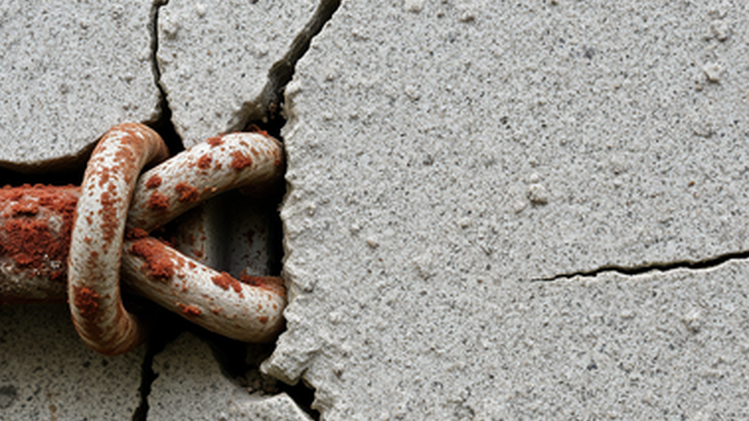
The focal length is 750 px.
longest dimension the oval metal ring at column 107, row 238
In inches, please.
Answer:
2.4 inches
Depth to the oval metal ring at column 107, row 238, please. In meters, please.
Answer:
0.197 meters
